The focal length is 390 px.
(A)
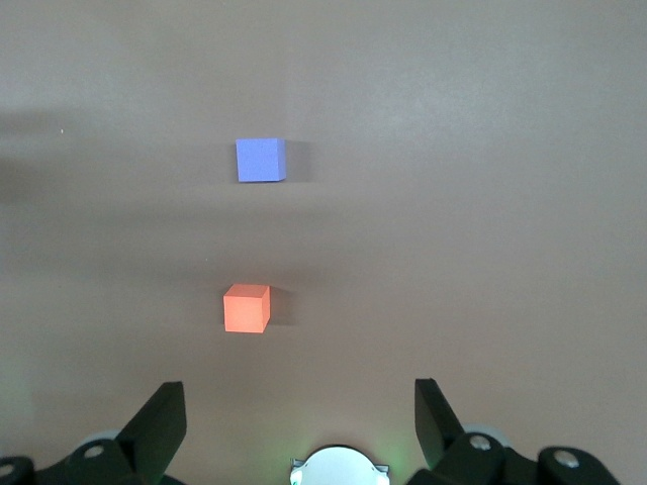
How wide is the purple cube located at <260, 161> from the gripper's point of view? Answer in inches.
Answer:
2.8 inches
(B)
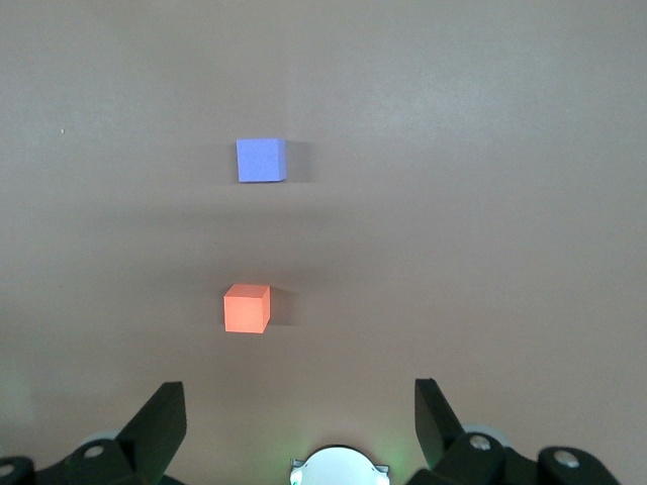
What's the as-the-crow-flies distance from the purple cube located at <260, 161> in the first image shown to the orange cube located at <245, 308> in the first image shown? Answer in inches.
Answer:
9.1 inches
